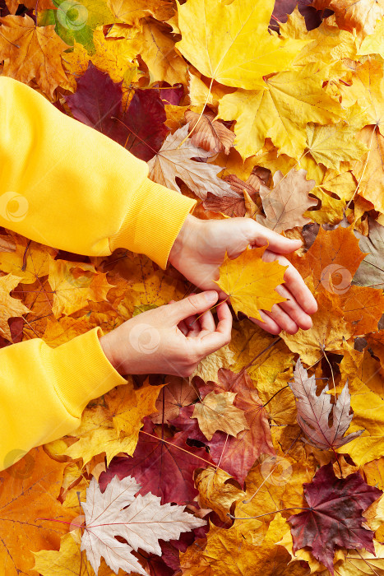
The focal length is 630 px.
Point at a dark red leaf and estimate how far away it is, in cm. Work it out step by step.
Location: (245, 439)
Edges: (219, 369), (242, 485)
Size in pixels = √((242 - 219)² + (485 - 369)²) = 118 px
Physical size ≈ 12.6 cm
Depth = focal length × physical size / size in pixels = 630 × 12.6 / 118 = 67.3 cm
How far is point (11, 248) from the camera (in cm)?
70.7
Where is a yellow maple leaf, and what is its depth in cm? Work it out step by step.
Location: (279, 111)
Edges: (235, 127), (327, 95)
Size in pixels = √((327 - 235)² + (127 - 95)²) = 97 px
Physical size ≈ 10.9 cm
Depth = focal length × physical size / size in pixels = 630 × 10.9 / 97 = 70.8 cm
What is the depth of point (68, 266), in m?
0.697
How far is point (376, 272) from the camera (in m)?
0.703
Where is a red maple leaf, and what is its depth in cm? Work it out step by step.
Location: (160, 465)
Edges: (110, 463), (205, 466)
Size in pixels = √((205 - 110)² + (466 - 463)²) = 95 px
Physical size ≈ 10.1 cm
Depth = focal length × physical size / size in pixels = 630 × 10.1 / 95 = 67.0 cm
